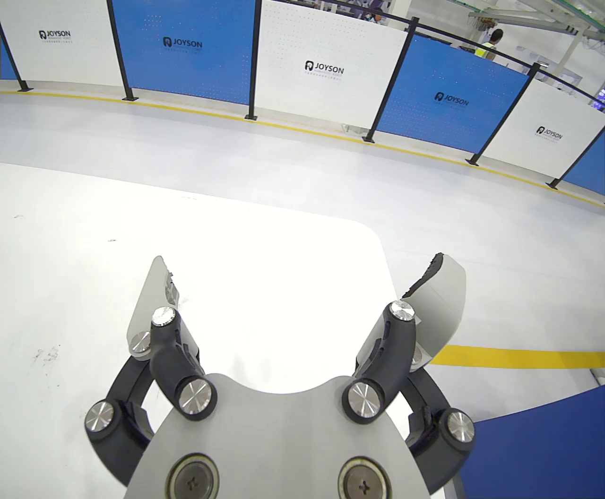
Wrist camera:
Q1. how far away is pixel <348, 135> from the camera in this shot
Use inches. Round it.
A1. 100 inches

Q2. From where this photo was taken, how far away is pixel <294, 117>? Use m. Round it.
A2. 2.40 meters

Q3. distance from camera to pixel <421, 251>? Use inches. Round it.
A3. 58 inches

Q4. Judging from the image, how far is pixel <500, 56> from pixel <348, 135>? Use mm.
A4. 1773 millimeters

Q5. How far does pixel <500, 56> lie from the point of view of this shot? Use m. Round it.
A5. 2.02 meters

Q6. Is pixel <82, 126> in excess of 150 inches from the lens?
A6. no

